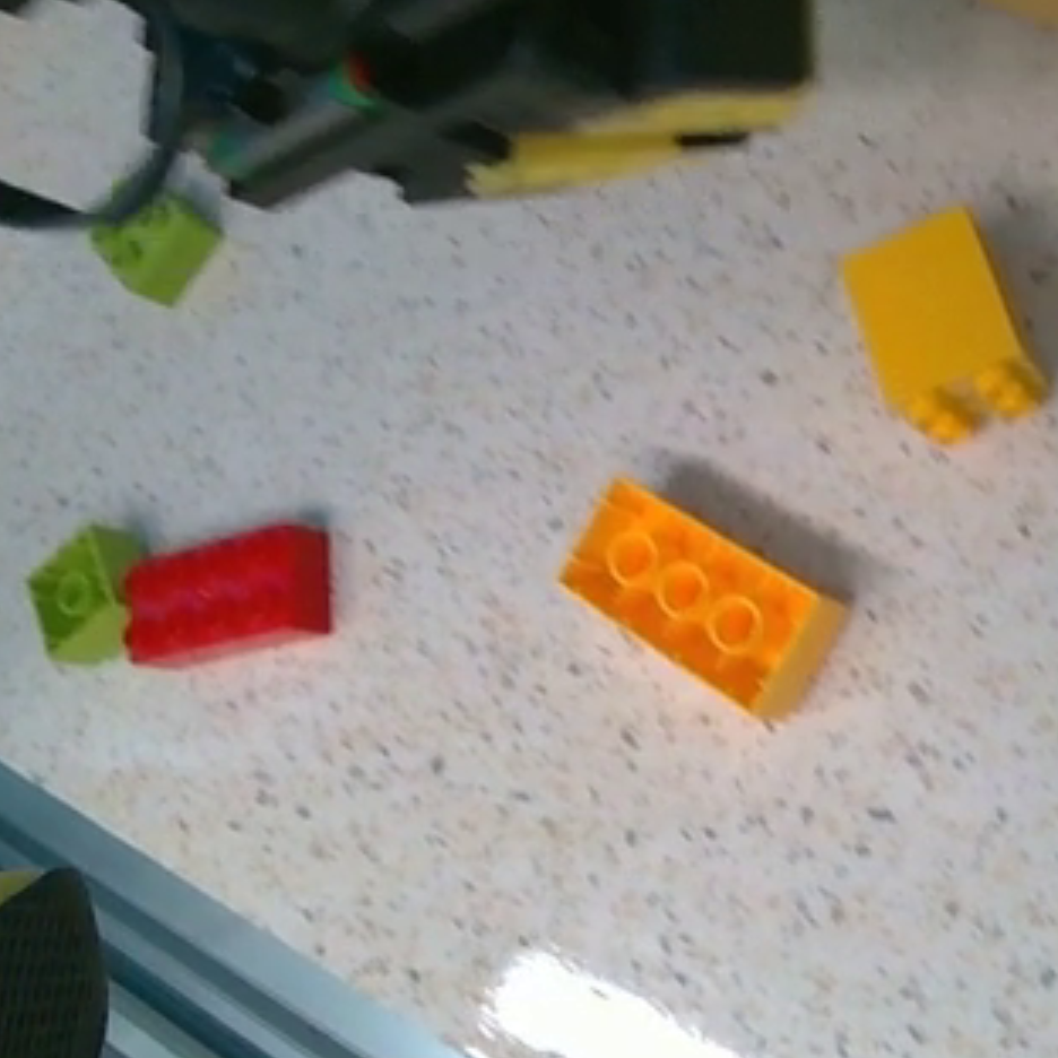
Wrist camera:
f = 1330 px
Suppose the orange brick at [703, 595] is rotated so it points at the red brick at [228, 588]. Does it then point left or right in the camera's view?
Left
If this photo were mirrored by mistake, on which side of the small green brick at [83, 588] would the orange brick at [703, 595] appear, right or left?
Left
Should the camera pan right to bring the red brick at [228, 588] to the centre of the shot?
No
